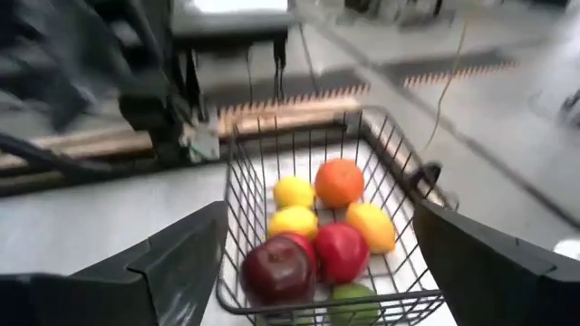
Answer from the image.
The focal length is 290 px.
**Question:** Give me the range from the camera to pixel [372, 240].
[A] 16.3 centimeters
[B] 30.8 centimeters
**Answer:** [B] 30.8 centimeters

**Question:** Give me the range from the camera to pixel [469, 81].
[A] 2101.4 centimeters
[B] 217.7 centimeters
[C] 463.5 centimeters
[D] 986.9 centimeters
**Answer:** [B] 217.7 centimeters

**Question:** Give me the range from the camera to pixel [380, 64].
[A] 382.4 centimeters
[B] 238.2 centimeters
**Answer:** [B] 238.2 centimeters

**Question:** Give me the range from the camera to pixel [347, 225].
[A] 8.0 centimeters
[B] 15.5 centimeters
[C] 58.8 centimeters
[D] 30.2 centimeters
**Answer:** [D] 30.2 centimeters

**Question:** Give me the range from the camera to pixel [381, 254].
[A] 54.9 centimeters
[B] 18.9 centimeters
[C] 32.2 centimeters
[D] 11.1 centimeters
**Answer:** [C] 32.2 centimeters

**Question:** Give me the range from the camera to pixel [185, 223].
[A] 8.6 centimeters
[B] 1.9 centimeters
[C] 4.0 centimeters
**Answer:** [A] 8.6 centimeters

